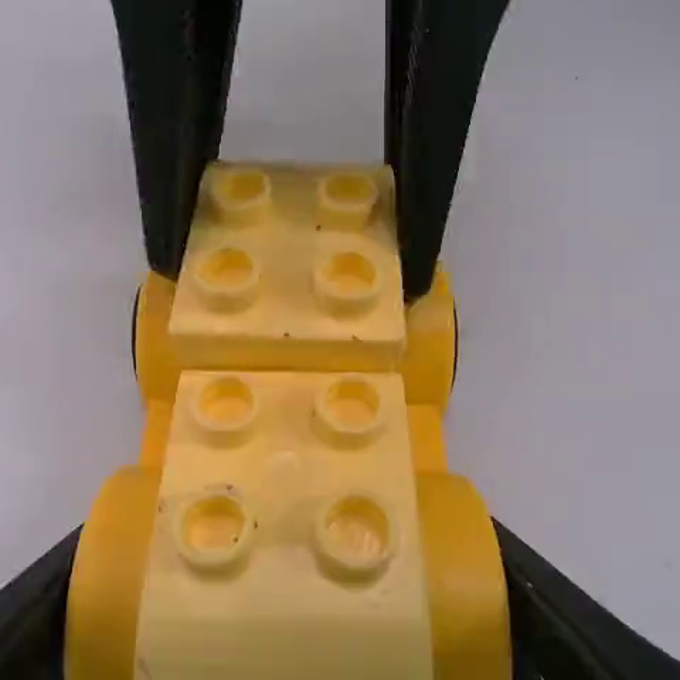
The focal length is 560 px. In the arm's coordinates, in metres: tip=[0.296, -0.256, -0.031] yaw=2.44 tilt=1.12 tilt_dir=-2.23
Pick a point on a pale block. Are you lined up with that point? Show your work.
Pale block: pixel (286, 269)
Where the gripper would land if it went straight down: (287, 546)
Gap right in the image ~ 0.004 m
Gap up in the image ~ 0.025 m
Image right, in the arm's axes = (cos(yaw), sin(yaw)) = (cos(2.44), sin(2.44)) = (-0.764, 0.645)
Image up, in the arm's axes = (-sin(yaw), cos(yaw)) = (-0.645, -0.764)
Move = gap right * image right + gap up * image up = 0.004 * (-0.764, 0.645) + 0.025 * (-0.645, -0.764) = (-0.019, -0.017) m
Target = tip + move = (0.296, -0.256) + (-0.019, -0.017) = (0.277, -0.273) m
Length of the move = sqrt((-0.019)**2 + (-0.017)**2) = 0.025 m
Lined up (within 0.02 m)? 0.025 >= 0.02, so no
